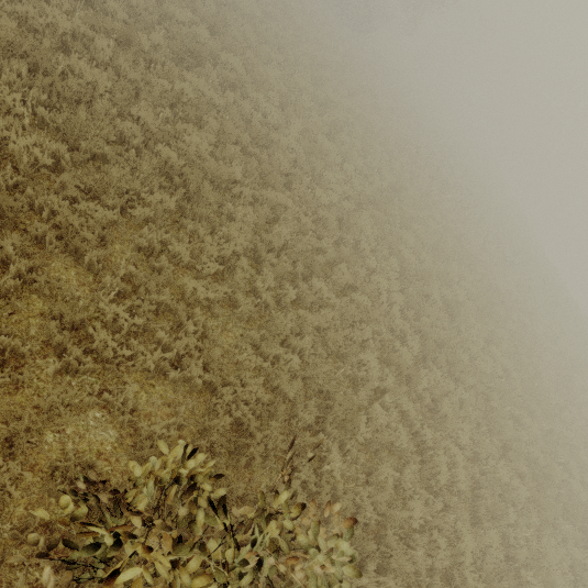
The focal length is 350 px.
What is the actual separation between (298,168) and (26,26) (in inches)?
271

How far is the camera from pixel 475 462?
28.9ft

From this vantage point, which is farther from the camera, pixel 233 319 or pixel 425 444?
pixel 425 444

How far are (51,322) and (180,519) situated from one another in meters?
2.85

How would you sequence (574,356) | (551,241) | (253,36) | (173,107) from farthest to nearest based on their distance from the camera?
(551,241), (574,356), (253,36), (173,107)

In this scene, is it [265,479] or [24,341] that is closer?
[24,341]

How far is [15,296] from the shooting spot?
4418 millimetres

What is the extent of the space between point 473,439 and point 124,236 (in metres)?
9.54

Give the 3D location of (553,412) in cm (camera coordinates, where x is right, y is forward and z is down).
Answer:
(925, 1255, 426)

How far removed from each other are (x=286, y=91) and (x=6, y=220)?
12.2 m

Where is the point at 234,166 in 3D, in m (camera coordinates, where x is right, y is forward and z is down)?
(-1.40, 8.35, -2.98)

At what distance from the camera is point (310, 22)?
24.5 meters

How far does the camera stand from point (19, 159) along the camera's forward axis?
516 cm

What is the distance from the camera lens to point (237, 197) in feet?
28.5

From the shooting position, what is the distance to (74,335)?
181 inches

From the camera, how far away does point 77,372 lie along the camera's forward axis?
426 cm

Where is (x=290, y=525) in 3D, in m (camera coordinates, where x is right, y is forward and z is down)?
(-0.02, 2.30, 1.56)

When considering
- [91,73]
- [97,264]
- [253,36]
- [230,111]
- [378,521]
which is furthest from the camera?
[253,36]

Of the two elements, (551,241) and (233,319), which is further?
(551,241)

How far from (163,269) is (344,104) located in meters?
16.1

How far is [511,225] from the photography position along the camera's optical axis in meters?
34.1
